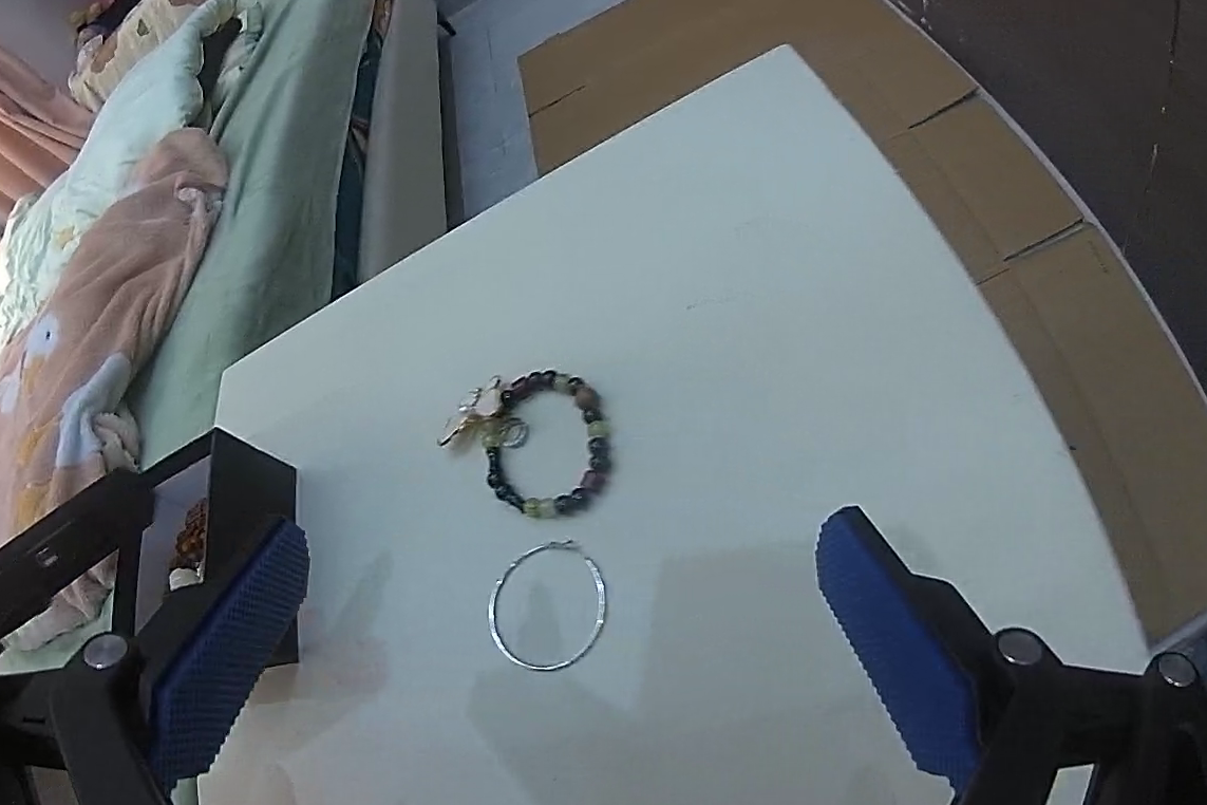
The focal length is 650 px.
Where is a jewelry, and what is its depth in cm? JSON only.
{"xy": [487, 413], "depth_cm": 28.2}
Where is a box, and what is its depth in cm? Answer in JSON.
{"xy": [1033, 246], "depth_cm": 60.6}
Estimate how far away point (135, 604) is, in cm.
29.5
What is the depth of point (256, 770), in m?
0.25
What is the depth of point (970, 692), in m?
0.06
